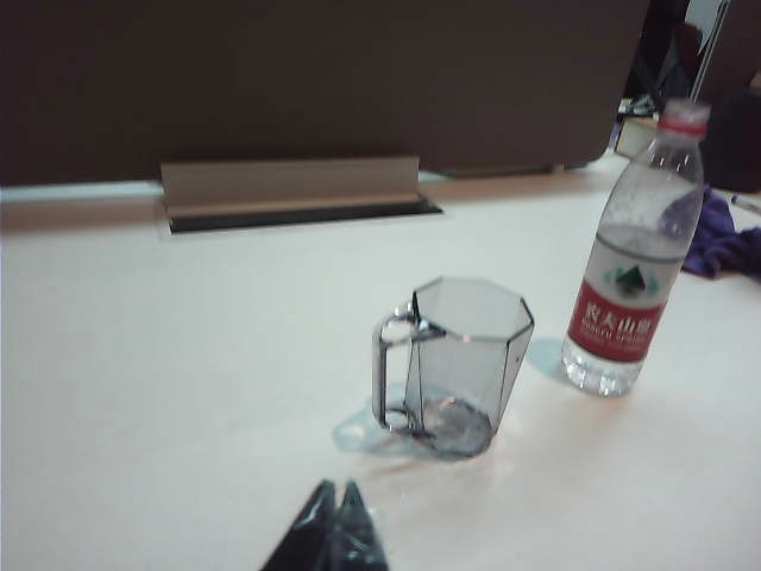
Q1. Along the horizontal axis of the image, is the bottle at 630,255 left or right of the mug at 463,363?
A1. right

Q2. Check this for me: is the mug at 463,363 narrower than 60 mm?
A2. no

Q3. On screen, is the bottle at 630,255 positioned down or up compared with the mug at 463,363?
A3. up

